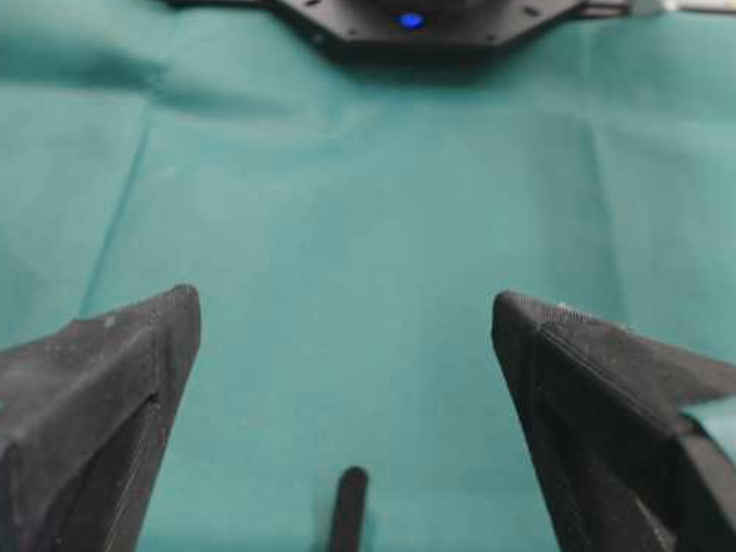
Input: If I drew a straight line from the Velcro at pixel x=345, y=527 to pixel x=438, y=208, how long would it be? Reply in plain English.
Output: Straight line: 0.197 meters.
Input: How far into the scene is pixel x=420, y=111, counting from the camera? Reply in plain English.
Output: Roughly 0.541 meters from the viewpoint.
Input: How far away from the viewer does the Velcro at pixel x=345, y=527 sit? Reply in plain English.
Output: About 0.341 meters.
Input: Please tell me the depth of pixel x=158, y=184 as seen from the camera. Reply in plain English.
Output: About 0.488 meters.
